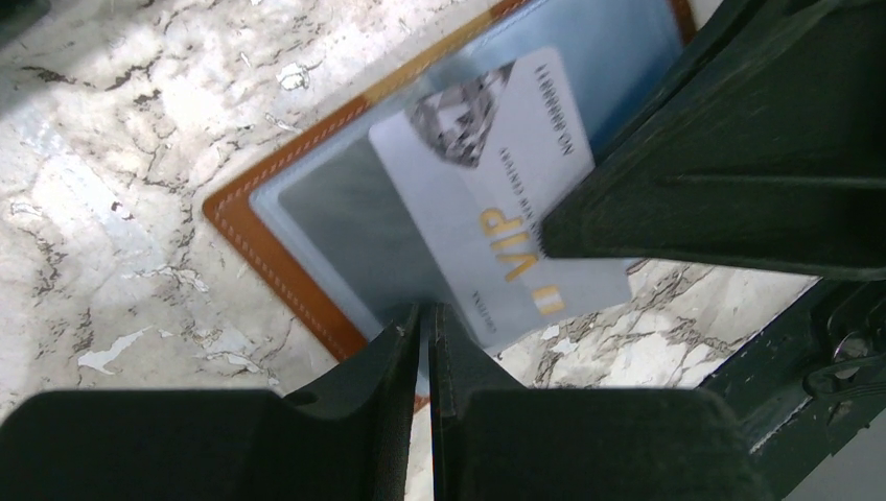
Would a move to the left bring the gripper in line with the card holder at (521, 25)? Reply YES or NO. NO.
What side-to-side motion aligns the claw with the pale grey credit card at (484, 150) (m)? In the left-right direction, the pale grey credit card at (484, 150) is displaced from the claw by 0.018 m to the right.
